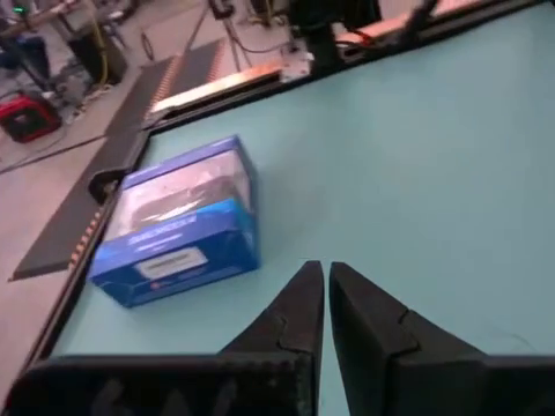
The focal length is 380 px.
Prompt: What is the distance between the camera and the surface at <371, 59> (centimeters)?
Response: 69.0 cm

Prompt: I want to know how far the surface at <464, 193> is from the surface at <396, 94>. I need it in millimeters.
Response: 251 mm

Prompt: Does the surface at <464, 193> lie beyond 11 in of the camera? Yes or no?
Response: yes

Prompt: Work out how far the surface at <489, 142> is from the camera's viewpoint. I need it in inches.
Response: 17.7 in

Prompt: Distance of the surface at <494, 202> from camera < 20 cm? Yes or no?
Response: no

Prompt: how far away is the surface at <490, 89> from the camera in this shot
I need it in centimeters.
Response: 51.5 cm

